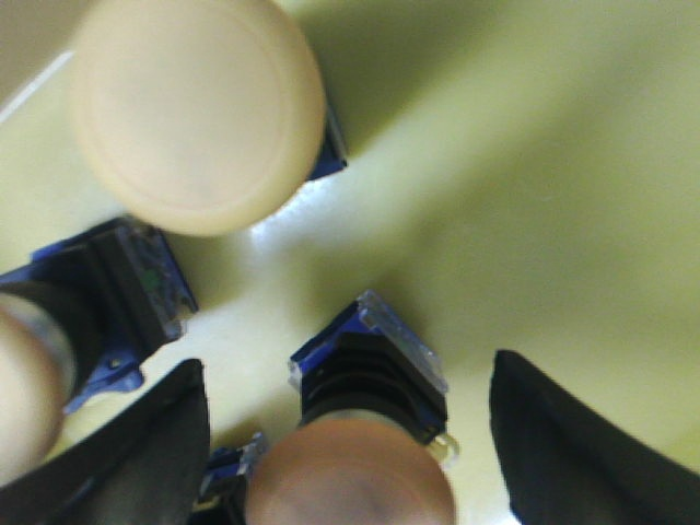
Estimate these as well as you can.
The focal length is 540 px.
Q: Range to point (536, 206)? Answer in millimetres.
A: Depth: 158 millimetres.
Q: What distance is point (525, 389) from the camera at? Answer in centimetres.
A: 10 centimetres.
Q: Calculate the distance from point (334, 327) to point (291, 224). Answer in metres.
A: 0.03 metres or so.
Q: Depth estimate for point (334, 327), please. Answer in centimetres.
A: It's about 15 centimetres away.
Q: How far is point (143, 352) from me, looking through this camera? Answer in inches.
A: About 5 inches from the camera.
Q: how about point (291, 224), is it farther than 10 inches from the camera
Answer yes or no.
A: no
